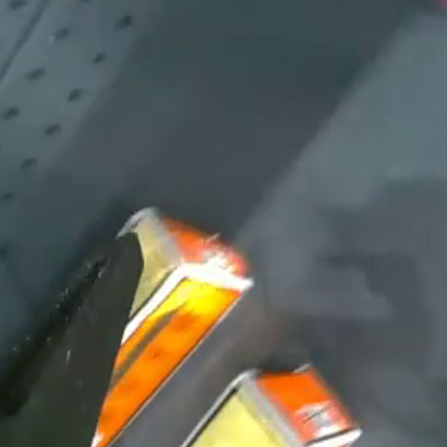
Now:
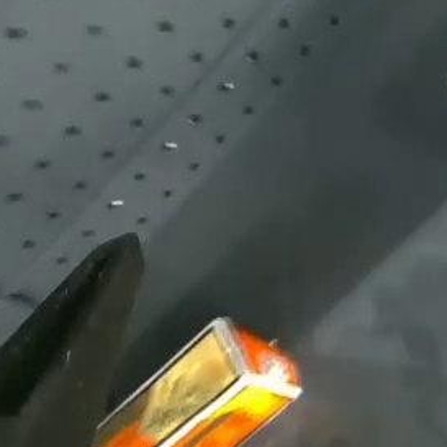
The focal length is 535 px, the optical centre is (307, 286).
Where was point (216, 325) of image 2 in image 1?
[143, 216]
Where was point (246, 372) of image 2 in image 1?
[182, 262]
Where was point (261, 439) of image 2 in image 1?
[215, 342]
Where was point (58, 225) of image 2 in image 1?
out of view
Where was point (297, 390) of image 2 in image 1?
[247, 282]
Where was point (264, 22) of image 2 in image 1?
out of view
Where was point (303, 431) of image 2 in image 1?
[259, 325]
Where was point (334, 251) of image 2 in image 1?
[269, 126]
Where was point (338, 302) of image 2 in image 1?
[279, 180]
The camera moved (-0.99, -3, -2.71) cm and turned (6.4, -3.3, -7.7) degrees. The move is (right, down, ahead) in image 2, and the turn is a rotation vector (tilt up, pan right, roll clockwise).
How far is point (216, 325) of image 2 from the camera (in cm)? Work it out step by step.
Same point in image 1: (143, 216)
Lens distortion: small
Corrected for the turn = (143, 216) rotated by (-6.4, 3.3, 7.7) degrees = (184, 258)
Disparity in y = 258 - 325 = -67 px
Pixels from centre = 258 - 286 = -28 px
Depth = (focal length × move down - pixels from centre × move ahead) / disparity = (535 × (-3) - (-28) × (-2.71)) / (-67) = (-1605 - 75.88) / (-67) = -1680.88 / (-67) = 25.1 cm
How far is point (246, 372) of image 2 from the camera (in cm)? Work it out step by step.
Same point in image 1: (182, 262)
Lens distortion: small
Corrected for the turn = (182, 262) rotated by (-6.4, 3.3, 7.7) degrees = (214, 307)
Disparity in y = 307 - 372 = -65 px
Pixels from centre = 307 - 286 = 21 px
Depth = (focal length × move down - pixels from centre × move ahead) / disparity = (535 × (-3) - 21 × (-2.71)) / (-65) = (-1605 - (-56.91)) / (-65) = -1548.09 / (-65) = 23.8 cm
